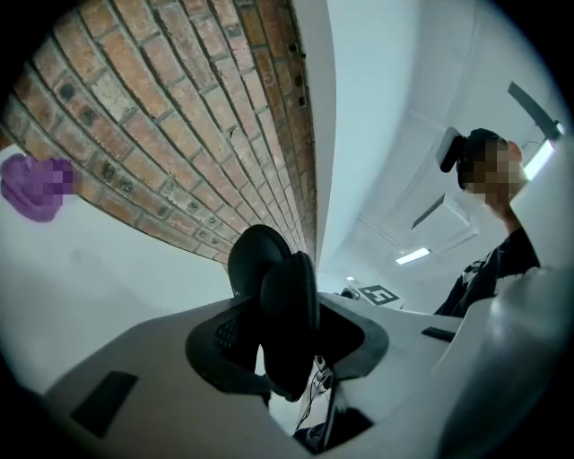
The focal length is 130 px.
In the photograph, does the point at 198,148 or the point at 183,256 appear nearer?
the point at 198,148

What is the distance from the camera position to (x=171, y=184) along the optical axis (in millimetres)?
288

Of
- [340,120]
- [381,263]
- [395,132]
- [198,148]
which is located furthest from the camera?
[381,263]

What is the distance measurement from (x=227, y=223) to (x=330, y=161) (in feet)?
1.673

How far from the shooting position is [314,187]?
863 millimetres

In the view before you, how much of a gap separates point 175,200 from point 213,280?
31.2 cm

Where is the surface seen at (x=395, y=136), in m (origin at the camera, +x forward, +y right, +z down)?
(1.166, 1.316, -1.097)

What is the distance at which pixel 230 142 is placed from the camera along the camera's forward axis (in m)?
0.338

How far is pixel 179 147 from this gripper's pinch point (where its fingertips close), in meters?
0.391

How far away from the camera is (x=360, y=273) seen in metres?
3.894

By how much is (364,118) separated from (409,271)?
4.071 metres

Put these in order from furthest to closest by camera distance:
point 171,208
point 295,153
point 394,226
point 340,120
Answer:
point 394,226 → point 295,153 → point 340,120 → point 171,208

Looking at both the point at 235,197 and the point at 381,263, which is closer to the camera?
the point at 235,197

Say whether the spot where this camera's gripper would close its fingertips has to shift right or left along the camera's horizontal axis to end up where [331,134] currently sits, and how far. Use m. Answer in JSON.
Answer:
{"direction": "right", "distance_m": 0.159}

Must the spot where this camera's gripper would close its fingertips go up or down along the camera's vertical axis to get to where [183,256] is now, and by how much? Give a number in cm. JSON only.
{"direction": "down", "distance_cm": 4.6}

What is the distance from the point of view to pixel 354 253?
4103 mm

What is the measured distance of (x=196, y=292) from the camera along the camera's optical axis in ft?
1.094

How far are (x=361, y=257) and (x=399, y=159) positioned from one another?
127.95 inches

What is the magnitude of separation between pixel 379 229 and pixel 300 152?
315.7 cm

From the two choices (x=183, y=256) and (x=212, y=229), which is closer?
(x=183, y=256)

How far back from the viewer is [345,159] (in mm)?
589

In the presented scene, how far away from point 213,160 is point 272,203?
0.356m

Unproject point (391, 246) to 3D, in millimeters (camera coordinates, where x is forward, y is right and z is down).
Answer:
(2862, 2630, 463)

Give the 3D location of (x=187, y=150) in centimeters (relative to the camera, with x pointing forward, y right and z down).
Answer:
(27.0, -24.6, -19.7)

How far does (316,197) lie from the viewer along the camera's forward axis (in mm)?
973

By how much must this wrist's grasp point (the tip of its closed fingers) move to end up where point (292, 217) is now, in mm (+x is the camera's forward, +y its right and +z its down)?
(796, 40, -128)

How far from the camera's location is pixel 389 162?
172.7 centimetres
